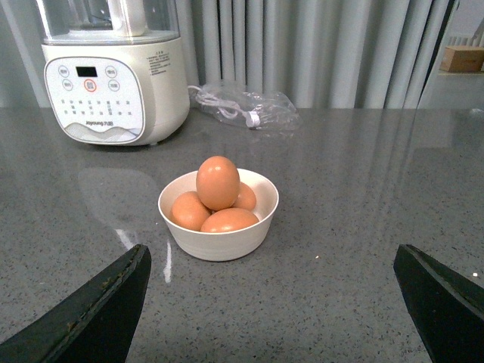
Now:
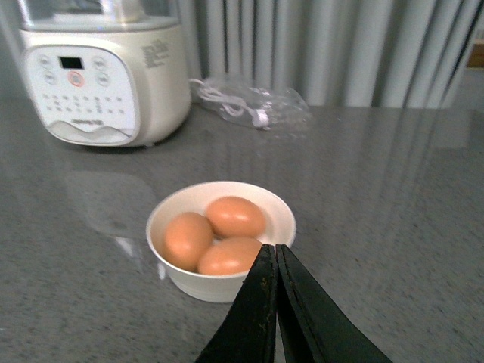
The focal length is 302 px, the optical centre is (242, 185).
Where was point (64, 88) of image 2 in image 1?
[80, 94]
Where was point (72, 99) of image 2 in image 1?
[87, 103]
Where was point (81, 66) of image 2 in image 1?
[95, 75]
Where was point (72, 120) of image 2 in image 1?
[86, 122]
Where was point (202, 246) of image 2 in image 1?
[203, 218]
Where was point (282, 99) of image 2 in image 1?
[272, 102]
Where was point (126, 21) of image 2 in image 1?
[133, 35]
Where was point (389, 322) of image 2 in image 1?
[355, 272]
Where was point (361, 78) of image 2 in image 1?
[344, 82]
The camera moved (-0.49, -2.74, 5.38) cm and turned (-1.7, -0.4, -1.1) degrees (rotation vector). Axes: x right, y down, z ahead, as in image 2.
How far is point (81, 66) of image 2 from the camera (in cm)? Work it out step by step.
In image 1: (95, 75)
Lens distortion: small
With the camera's turn undone = (95, 75) rotated by (1.7, 0.4, 1.1) degrees = (98, 62)
Shift in x = 98 - 81 = 17 px
Pixels from centre = 98 - 242 = -144 px
Depth = (focal length × move right - pixels from centre × move ahead) / shift = (302 × (-0.49) - (-144) × 5.38) / 17 = (-147.98 - (-774.72)) / 17 = 626.74 / 17 = 36.9 cm
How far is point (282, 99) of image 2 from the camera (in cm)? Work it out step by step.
In image 1: (272, 102)
Lens distortion: small
With the camera's turn undone = (272, 102) rotated by (1.7, 0.4, 1.1) degrees = (276, 93)
Shift in x = 276 - 282 = -6 px, too small to triangulate
Depth by eye ≈ 54.1 cm
